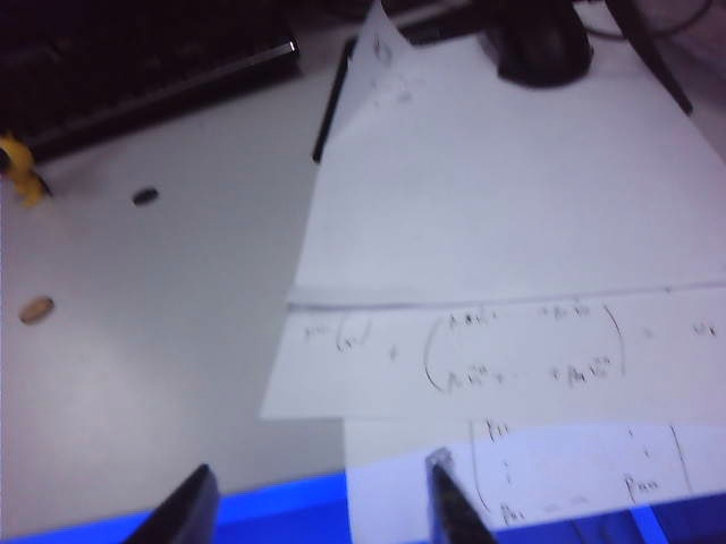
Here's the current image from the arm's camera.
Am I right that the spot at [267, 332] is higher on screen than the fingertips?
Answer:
Yes.
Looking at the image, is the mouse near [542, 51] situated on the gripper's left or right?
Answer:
Right, judging by the image.
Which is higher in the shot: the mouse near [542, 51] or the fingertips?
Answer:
The mouse near [542, 51] is higher in the shot.
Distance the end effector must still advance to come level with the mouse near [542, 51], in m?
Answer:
Estimated 0.346m.
